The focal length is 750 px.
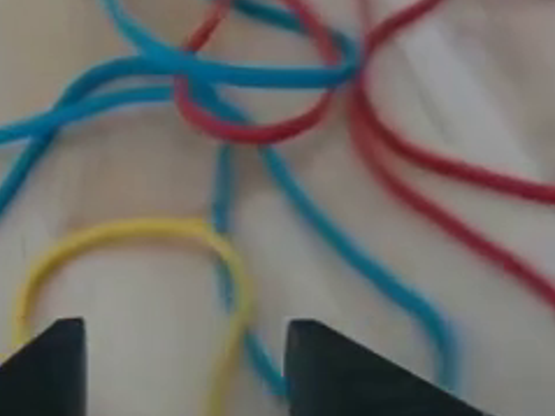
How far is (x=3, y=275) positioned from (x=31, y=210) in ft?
0.047

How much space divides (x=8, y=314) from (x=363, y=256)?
0.063m

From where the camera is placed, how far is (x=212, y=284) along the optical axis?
132mm

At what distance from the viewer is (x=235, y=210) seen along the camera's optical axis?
0.461ft

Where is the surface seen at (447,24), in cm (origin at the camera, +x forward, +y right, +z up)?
(16.9, 3.4, 3.8)

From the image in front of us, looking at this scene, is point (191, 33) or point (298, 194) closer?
point (298, 194)

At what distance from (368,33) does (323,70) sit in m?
0.023

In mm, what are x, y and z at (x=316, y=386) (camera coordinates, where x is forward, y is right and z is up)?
(95, 4, -22)

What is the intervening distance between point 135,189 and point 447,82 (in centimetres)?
6.6

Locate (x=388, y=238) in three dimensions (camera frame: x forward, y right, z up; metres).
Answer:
(0.140, 0.019, -0.005)

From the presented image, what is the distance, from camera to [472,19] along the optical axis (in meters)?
0.170

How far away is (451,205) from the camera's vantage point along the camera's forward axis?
0.474 feet

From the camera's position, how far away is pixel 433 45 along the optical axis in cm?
16.5

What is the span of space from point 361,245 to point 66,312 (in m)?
0.053

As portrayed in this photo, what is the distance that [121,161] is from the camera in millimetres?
144

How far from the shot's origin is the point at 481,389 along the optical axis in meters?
0.127

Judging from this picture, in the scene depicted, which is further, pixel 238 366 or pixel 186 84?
pixel 186 84

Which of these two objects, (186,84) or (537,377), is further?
(186,84)

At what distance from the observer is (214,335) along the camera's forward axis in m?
0.127

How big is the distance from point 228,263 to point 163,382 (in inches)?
0.95

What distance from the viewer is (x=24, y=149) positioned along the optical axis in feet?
0.470
